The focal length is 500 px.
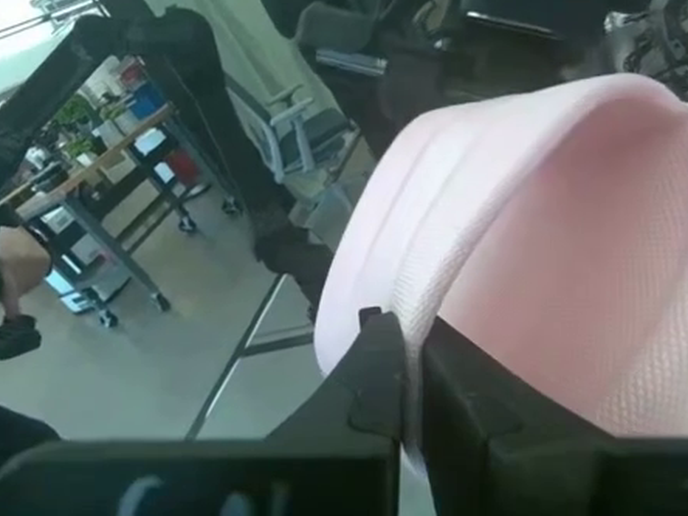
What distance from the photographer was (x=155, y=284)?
3.689 m

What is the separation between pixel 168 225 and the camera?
4705 mm

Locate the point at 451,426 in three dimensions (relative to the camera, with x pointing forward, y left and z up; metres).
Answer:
(0.073, -0.016, -0.025)

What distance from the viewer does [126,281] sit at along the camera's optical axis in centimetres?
411.9

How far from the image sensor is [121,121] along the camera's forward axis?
3.683m

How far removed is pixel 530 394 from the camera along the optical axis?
0.220 ft

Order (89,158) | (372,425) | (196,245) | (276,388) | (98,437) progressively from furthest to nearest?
(196,245) → (89,158) → (98,437) → (276,388) → (372,425)

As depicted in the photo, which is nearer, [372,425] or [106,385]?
[372,425]

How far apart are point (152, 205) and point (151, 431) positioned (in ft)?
8.263

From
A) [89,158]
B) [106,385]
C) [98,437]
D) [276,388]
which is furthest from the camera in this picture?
[89,158]

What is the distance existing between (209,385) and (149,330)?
1116 mm

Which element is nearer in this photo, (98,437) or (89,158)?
(98,437)

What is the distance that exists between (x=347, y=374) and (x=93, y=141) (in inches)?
159.89

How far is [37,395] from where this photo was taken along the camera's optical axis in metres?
3.453

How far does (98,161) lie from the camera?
361.2 cm

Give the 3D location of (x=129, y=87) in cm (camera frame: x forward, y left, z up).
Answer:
(370.2, 156.9, 125.2)

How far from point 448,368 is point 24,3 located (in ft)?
18.537

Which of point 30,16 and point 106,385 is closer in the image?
point 106,385

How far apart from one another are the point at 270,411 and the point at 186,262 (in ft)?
7.374

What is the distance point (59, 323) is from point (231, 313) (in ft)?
7.583

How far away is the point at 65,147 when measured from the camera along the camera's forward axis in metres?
3.624

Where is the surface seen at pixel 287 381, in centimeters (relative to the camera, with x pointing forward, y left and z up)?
(219.3, 24.3, -53.7)

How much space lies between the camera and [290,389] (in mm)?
2149
